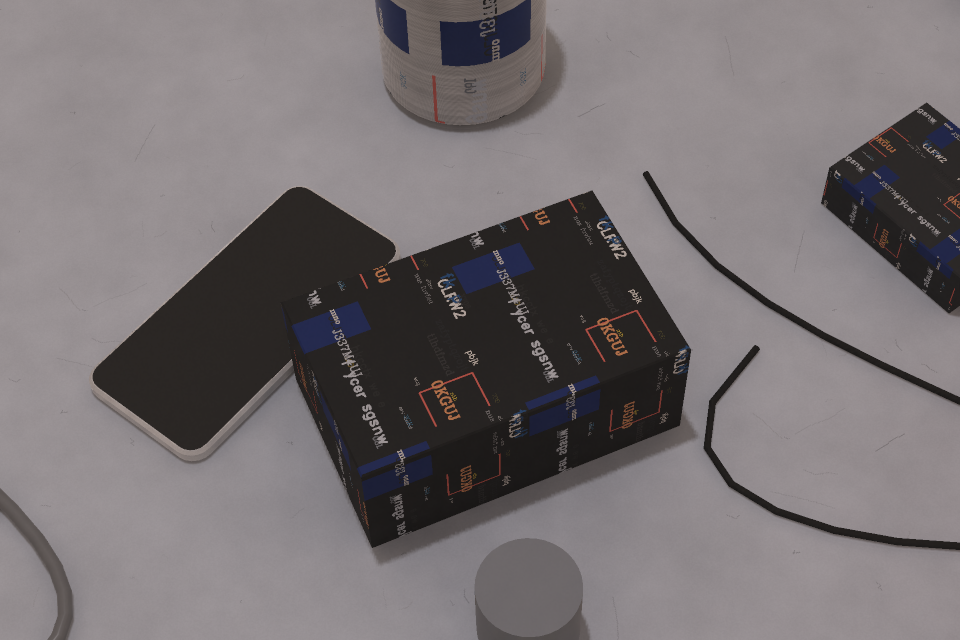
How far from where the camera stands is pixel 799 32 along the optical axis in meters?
0.926

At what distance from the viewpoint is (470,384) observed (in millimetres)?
722

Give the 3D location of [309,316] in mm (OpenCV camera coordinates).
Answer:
(-75, -2, 744)

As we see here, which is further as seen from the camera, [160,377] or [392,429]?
[160,377]

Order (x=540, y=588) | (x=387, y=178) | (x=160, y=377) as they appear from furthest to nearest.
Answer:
(x=387, y=178) → (x=160, y=377) → (x=540, y=588)

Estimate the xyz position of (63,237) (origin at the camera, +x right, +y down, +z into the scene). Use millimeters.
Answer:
(-211, -42, 854)

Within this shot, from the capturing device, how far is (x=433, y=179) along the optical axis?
87.1 cm

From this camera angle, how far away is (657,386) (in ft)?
2.440

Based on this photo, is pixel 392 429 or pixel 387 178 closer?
pixel 392 429

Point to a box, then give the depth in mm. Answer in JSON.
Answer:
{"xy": [486, 365], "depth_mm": 727}

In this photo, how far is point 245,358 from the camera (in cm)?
80.0

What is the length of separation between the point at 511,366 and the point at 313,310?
0.093m

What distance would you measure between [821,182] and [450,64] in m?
0.200

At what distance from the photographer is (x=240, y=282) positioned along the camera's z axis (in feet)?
2.708

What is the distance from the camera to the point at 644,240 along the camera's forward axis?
33.30 inches

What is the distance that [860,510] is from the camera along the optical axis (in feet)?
2.482

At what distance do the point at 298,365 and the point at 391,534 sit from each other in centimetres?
8.9

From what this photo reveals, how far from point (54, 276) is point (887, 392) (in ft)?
1.346
